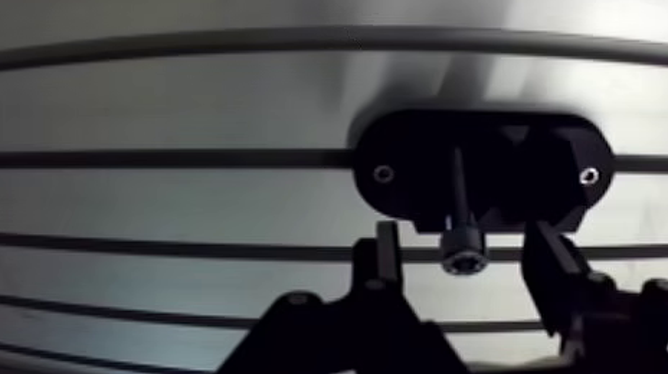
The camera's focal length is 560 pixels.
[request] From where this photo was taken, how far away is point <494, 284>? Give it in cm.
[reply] 25.1 cm
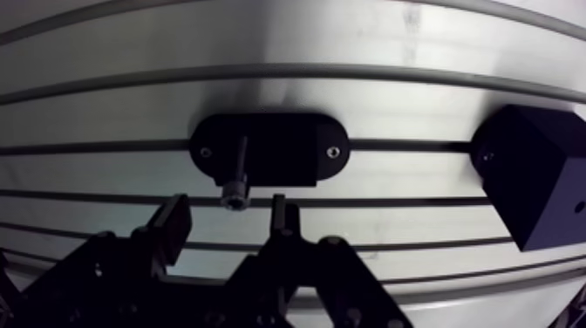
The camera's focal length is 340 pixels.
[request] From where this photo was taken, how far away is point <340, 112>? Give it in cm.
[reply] 20.6 cm
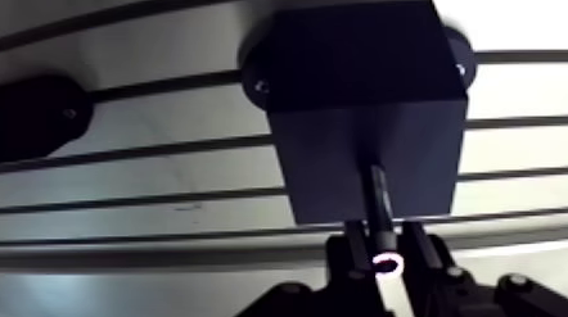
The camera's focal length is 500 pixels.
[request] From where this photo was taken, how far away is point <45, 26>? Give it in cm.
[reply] 23.8 cm
